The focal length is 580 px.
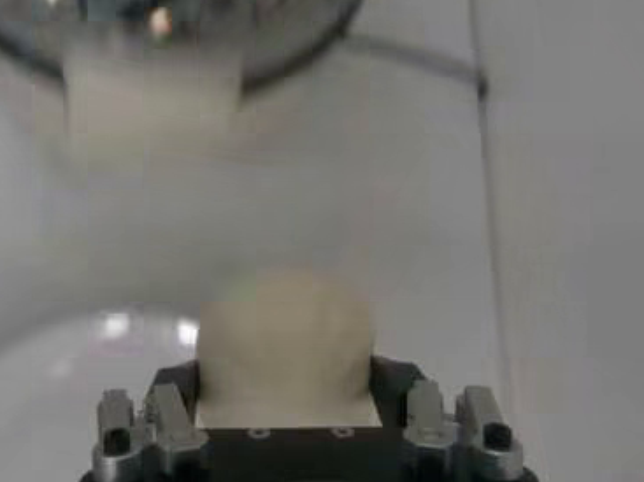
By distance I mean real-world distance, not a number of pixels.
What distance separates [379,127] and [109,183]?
0.797ft

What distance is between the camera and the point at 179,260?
0.452 m

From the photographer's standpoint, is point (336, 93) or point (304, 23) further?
point (336, 93)

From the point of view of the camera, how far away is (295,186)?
49.6 centimetres

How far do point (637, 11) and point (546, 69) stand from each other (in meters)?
0.088

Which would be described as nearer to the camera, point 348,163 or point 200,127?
point 200,127

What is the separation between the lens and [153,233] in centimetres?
44.9

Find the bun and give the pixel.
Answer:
(283, 335)

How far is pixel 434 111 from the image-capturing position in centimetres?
55.1

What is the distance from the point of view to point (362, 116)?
0.527 m

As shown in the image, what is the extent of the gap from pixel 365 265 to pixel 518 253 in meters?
0.132

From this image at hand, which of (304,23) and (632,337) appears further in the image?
(632,337)

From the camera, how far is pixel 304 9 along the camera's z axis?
0.274 m

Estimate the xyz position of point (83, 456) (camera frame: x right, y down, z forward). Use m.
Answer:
(-0.170, 0.154, 0.395)

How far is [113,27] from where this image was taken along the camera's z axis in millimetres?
250

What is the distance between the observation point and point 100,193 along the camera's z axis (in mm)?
441

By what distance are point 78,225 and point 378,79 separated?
29.6 centimetres

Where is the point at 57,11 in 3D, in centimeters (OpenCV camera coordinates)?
(-11.6, -10.0, 24.1)
